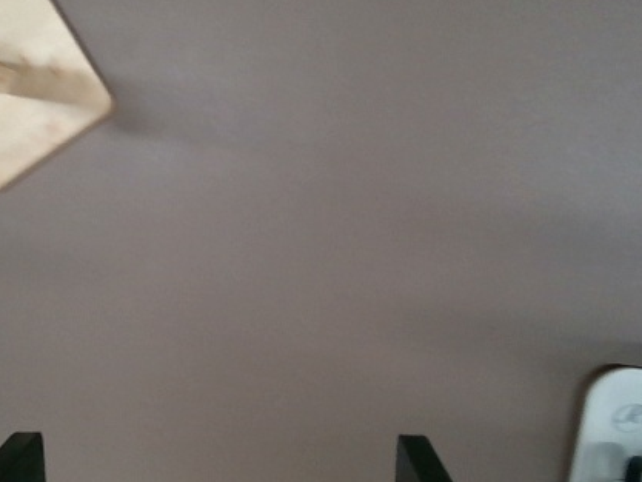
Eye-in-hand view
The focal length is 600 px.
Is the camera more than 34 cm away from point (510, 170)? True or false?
True
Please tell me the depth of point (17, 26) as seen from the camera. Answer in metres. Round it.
~0.53 m
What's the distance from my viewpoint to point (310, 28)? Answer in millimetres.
~533 mm
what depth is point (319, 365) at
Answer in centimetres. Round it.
~57 cm
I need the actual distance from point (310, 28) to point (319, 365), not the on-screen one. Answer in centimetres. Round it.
~31 cm
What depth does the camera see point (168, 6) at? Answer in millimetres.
~534 mm
